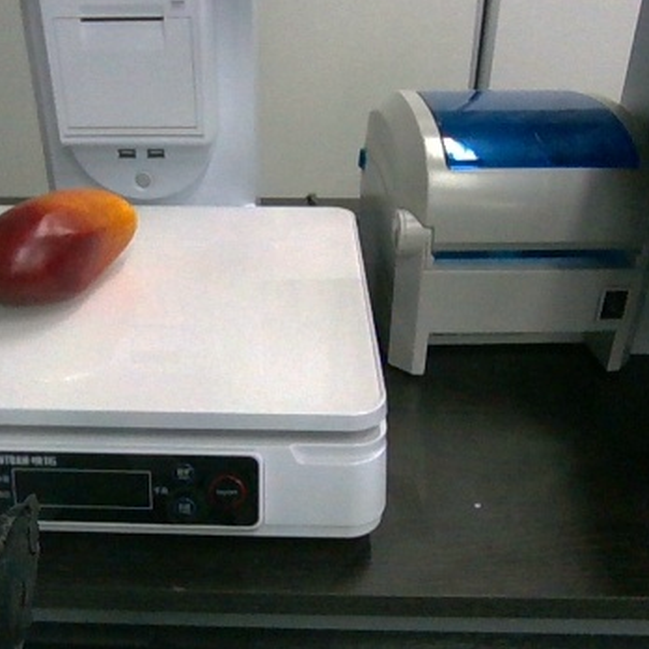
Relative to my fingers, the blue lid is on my right.
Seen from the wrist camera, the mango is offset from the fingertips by 13.6 cm to the left.
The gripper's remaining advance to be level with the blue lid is 41.7 cm.
